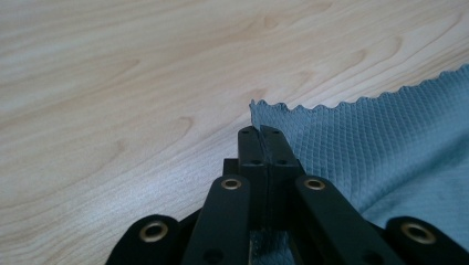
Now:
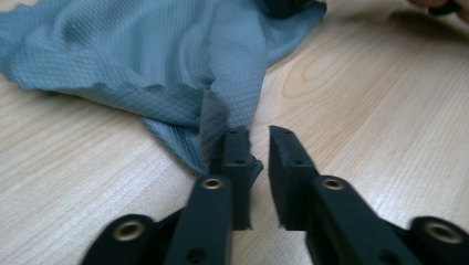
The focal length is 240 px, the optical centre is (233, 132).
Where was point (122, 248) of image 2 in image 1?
on the gripper
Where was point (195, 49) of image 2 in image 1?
out of view
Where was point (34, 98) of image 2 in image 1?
out of view
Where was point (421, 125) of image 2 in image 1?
out of view
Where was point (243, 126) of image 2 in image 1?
moved
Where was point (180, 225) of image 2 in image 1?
on the gripper
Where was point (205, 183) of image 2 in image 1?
on the gripper
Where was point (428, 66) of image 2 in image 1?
out of view
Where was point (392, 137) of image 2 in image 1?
out of view
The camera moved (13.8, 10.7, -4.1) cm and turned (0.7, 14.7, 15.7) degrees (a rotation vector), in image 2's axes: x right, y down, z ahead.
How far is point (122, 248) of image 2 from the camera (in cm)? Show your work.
Same point in image 1: it moves with the camera, so can't triangulate
Depth ≈ 5.3 cm
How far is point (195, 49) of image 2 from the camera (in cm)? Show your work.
Same point in image 1: out of view, so can't triangulate
Depth ≈ 16.5 cm
